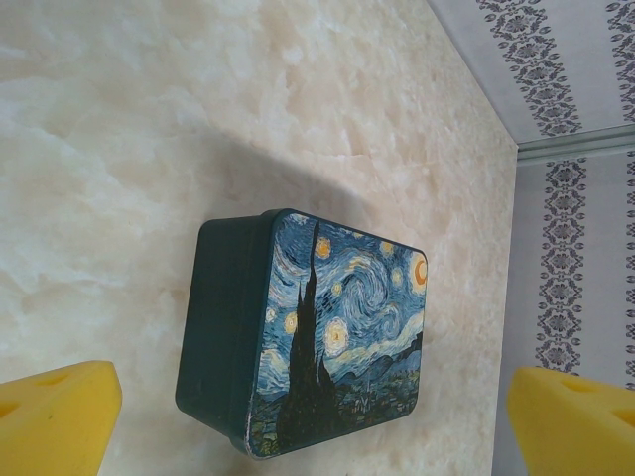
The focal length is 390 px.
[request] Quick one: is the gripper right or left of the Starry Night lid in the frame?
[reply] Left.
[request] Is the painted tin box seen at (301, 356) past the 7 centimetres mark from the gripper's fingertips when measured in a straight line? Write 1 for yes and 0 for no.
[reply] 1
[request] Would the gripper's fingertips pass the Starry Night lid on a forward move of 5 centimetres? Write 1 for yes and 0 for no.
[reply] 0
